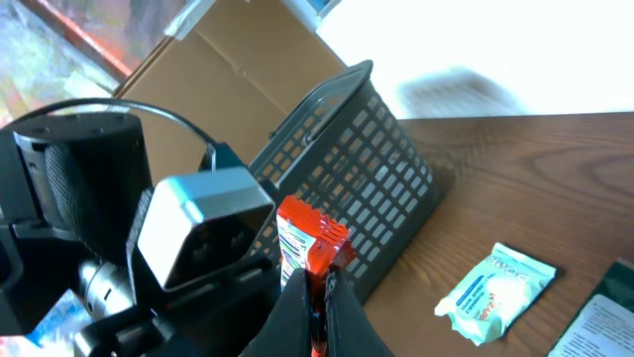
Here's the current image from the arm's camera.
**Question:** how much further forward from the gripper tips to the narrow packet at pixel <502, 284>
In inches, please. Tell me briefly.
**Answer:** 8.7 inches.

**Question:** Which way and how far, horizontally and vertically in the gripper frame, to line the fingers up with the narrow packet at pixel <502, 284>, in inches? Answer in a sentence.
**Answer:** Shift 8.7 inches right and 7.9 inches down.

